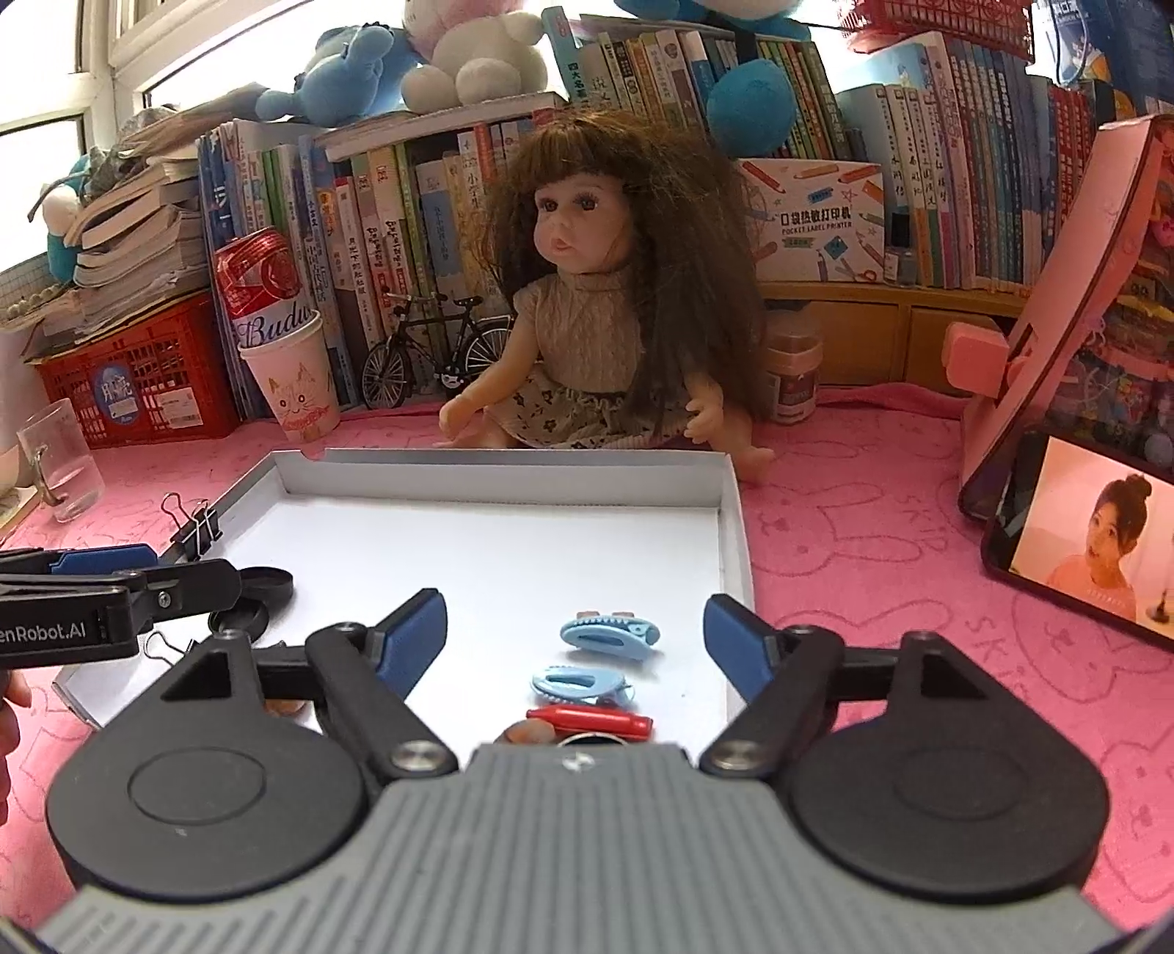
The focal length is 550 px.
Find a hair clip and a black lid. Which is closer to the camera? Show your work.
Hair clip: pixel (617, 634), depth ≈ 20.9 cm
Black lid: pixel (899, 240), depth ≈ 35.4 cm
Compare the depths: 20.9 < 35.4
Closer to the camera: hair clip
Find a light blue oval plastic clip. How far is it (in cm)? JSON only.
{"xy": [564, 684], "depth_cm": 19.8}
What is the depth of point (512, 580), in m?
0.262
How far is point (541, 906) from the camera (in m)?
0.035
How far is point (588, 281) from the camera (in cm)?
32.8
